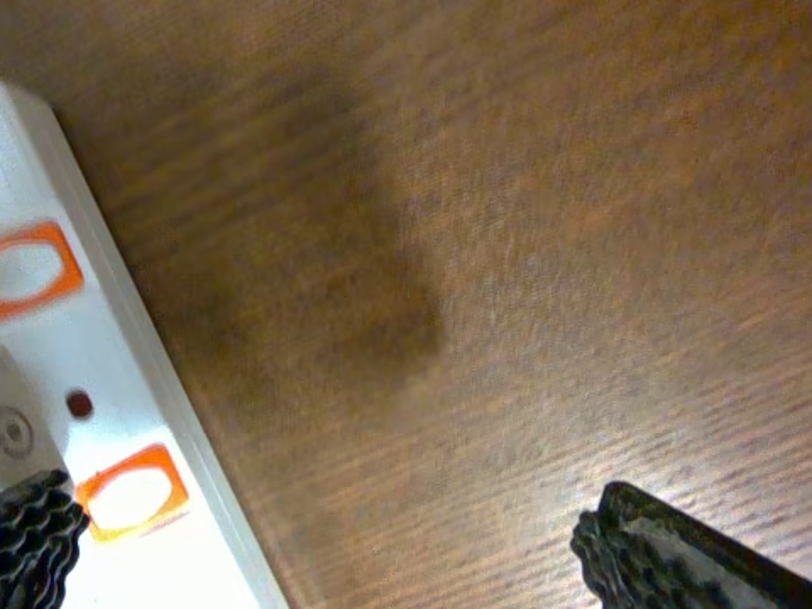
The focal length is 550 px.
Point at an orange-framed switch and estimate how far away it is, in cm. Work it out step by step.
Location: (144, 474)
Opposite edges: (116, 463), (148, 531)
Size in the image = √((148 − 116)² + (531 − 463)²) = 75 px
Actual size ≈ 1.7 cm
Distance = focal length × actual size ÷ size in the image = 550 × 1.7 ÷ 75 = 12.5 cm
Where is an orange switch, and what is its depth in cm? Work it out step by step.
Location: (21, 271)
Opposite edges: (6, 235), (34, 308)
Size in the image = √((34 − 6)² + (308 − 235)²) = 78 px
Actual size ≈ 1.7 cm
Distance = focal length × actual size ÷ size in the image = 550 × 1.7 ÷ 78 = 12.0 cm
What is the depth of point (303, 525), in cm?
14.4
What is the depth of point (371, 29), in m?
0.133
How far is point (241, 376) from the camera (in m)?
0.141
